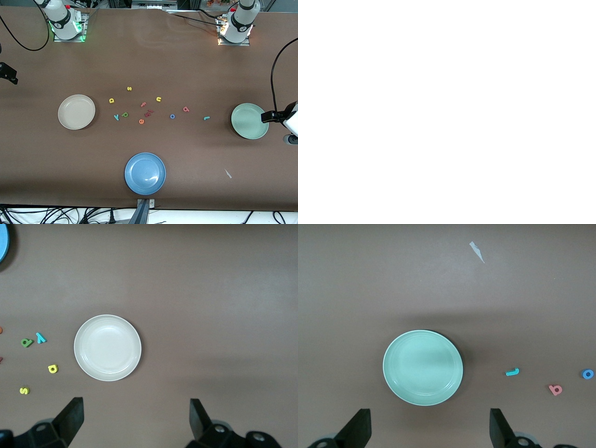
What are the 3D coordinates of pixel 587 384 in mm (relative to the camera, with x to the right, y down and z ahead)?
(354, 122, 510)

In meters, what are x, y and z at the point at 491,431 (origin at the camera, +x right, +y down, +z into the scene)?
(0.031, 0.067, 0.141)

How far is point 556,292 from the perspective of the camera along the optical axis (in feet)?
1.532

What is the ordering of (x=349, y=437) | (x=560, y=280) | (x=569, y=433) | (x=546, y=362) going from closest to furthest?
(x=349, y=437), (x=560, y=280), (x=546, y=362), (x=569, y=433)

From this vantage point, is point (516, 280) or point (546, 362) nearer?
point (516, 280)

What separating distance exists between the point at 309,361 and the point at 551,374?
24.98 inches

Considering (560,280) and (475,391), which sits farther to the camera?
(475,391)

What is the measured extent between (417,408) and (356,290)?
1.133ft

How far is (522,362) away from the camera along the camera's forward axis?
1.660 ft

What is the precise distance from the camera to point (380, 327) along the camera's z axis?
504mm

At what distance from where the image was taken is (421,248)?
46.0cm

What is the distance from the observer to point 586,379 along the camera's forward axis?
1.656 ft

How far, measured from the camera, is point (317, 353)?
1.732ft

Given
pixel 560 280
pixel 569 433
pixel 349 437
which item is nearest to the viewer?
pixel 349 437

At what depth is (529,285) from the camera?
466mm

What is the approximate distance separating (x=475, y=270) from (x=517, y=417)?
39.8cm

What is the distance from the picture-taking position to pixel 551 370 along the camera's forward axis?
507 millimetres

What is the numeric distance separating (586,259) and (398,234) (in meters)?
0.424

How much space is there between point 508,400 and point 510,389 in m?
0.030

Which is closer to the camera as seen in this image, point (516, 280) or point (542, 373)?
point (516, 280)

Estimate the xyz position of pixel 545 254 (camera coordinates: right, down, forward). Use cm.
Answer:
(21.9, -18.2, 45.0)

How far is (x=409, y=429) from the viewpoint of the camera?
56.3 cm

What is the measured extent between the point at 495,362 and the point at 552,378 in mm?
151
